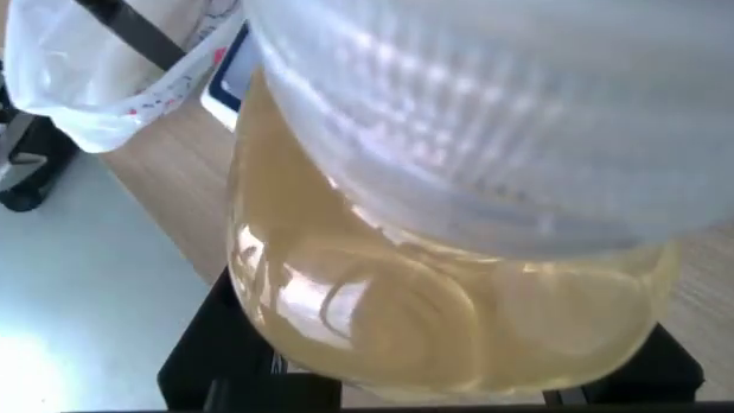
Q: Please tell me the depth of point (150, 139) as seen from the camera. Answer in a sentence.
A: It's roughly 49 cm from the lens.
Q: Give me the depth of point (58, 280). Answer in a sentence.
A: Point (58, 280) sits about 154 cm away.
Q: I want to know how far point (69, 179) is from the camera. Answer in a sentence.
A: Its depth is about 175 cm.
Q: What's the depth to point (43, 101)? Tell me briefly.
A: Roughly 42 cm from the viewpoint.
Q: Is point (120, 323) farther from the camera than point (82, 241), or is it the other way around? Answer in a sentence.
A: Point (82, 241) is further away.
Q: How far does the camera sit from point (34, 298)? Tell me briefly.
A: Roughly 154 cm from the viewpoint.
